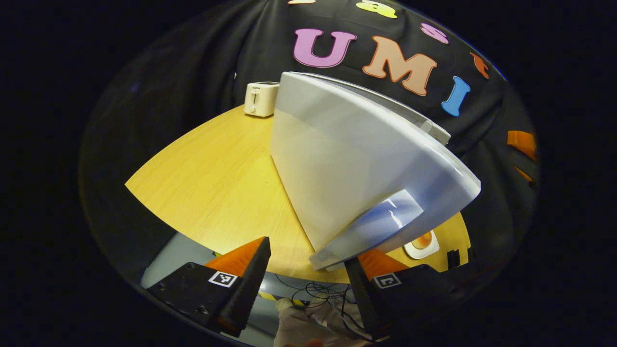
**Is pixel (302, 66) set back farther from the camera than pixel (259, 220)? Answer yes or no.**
yes

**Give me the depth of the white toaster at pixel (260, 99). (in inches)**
Around 19.6 in.

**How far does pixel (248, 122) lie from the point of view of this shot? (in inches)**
Somewhere near 20.6 in.

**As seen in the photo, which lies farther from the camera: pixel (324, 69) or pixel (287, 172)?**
The farther one is pixel (324, 69).

